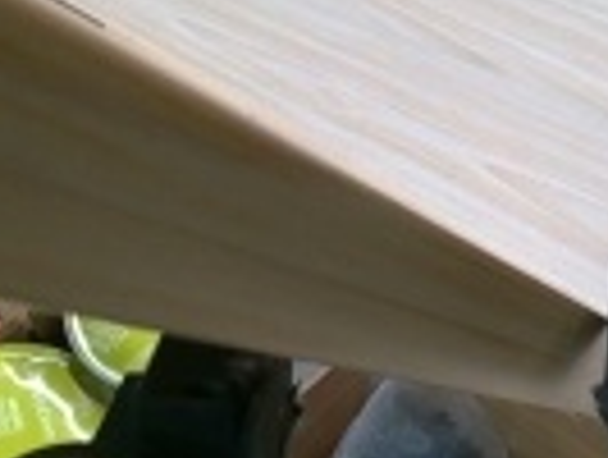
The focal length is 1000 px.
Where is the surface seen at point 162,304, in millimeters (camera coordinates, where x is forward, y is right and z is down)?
(63, -9, 5)

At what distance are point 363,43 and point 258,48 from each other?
0.049m

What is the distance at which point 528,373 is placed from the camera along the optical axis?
99mm

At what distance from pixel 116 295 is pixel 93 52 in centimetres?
1.6

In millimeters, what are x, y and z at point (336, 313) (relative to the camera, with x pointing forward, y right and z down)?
(74, 3, 6)

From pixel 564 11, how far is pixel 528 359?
40.5 cm

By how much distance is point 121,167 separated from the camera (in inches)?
2.17

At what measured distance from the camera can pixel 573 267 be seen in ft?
1.148

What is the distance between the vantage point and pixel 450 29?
467 millimetres

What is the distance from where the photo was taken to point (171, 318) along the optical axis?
64 millimetres

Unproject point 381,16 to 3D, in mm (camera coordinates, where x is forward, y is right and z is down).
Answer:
(479, 38, -102)

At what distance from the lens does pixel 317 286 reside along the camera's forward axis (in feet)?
0.233

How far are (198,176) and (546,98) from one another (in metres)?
0.385

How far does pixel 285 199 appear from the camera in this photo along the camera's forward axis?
0.064 meters

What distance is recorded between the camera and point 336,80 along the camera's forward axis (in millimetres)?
443

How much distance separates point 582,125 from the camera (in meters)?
0.408
